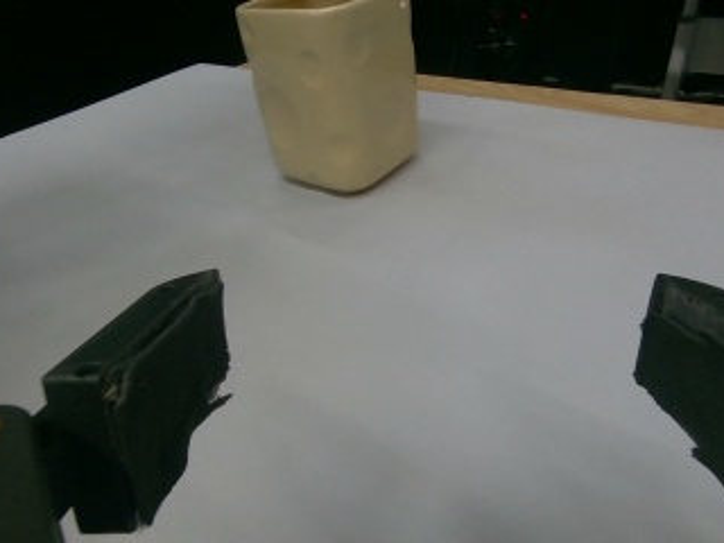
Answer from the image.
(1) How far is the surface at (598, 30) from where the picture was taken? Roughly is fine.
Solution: 151 cm
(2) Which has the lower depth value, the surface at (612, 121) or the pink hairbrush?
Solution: Not in frame
